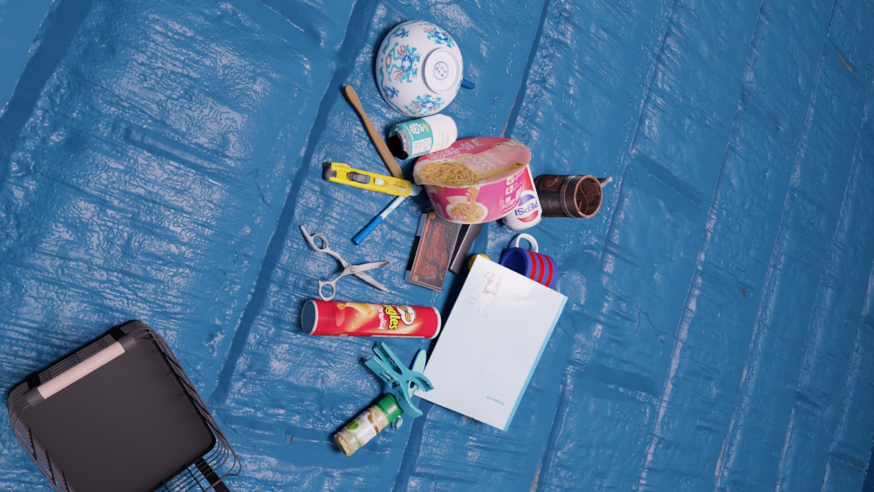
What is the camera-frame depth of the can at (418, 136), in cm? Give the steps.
Edge pixels: (388, 144), (456, 127)
Actual size across the line of sight ≈ 10.9 cm
Size in pixels = √((456 − 388)² + (144 − 127)²) = 70 px
Focal length ≈ 630 px
Distance from the camera = focal length × actual size ÷ size in pixels = 630 × 10.9 ÷ 70 = 98.1 cm
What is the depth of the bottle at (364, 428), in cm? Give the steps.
Edge pixels: (339, 449), (397, 403)
Actual size across the line of sight ≈ 11.3 cm
Size in pixels = √((397 − 339)² + (449 − 403)²) = 74 px
Distance from the camera = focal length × actual size ÷ size in pixels = 630 × 11.3 ÷ 74 = 96.2 cm
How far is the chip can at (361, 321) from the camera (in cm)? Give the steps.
Edge pixels: (300, 317), (441, 320)
Actual size across the line of sight ≈ 21.2 cm
Size in pixels = √((441 − 300)² + (320 − 317)²) = 141 px
Distance from the camera = focal length × actual size ÷ size in pixels = 630 × 21.2 ÷ 141 = 94.7 cm
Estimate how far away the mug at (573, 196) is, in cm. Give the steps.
Edge pixels: (534, 179), (611, 179)
Actual size across the line of sight ≈ 13.9 cm
Size in pixels = 611 − 534 = 77 px
Distance from the camera = focal length × actual size ÷ size in pixels = 630 × 13.9 ÷ 77 = 113.7 cm
